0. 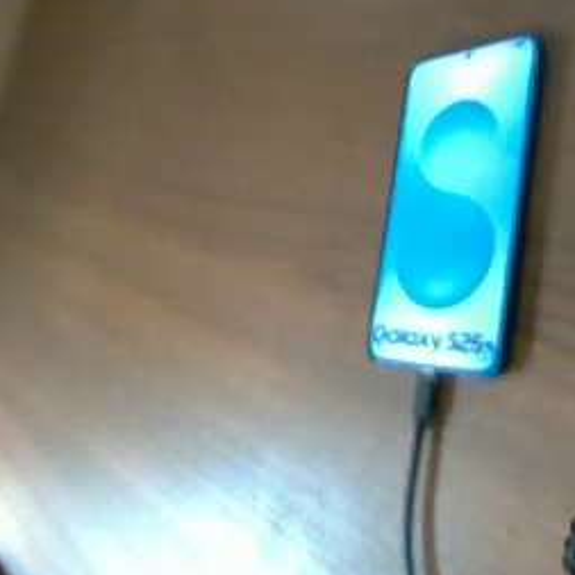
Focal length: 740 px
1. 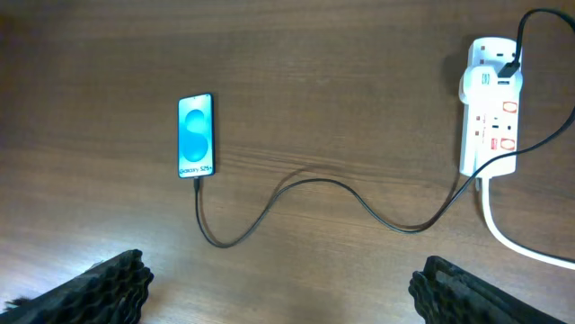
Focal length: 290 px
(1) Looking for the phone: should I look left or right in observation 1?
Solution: left
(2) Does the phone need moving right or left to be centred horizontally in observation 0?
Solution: left
